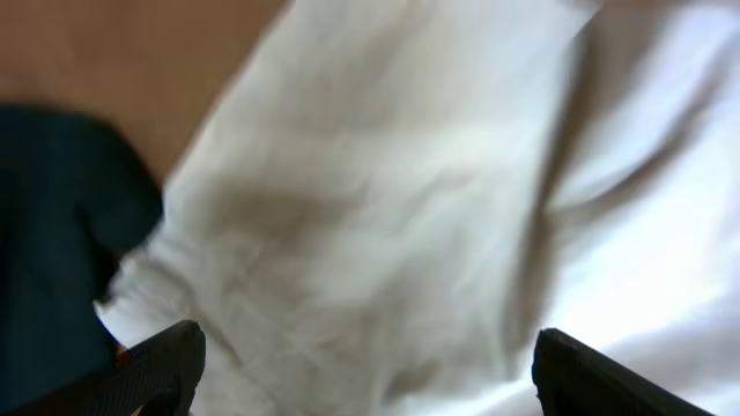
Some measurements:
Operator: From the camera's perspective, does the black cloth at x=81, y=207 sit right or left of the hand?
Robot: left
Operator: Determine whether the gripper fingers lie to the left or right of the beige cloth at x=453, y=186 in image coordinates.
Robot: left
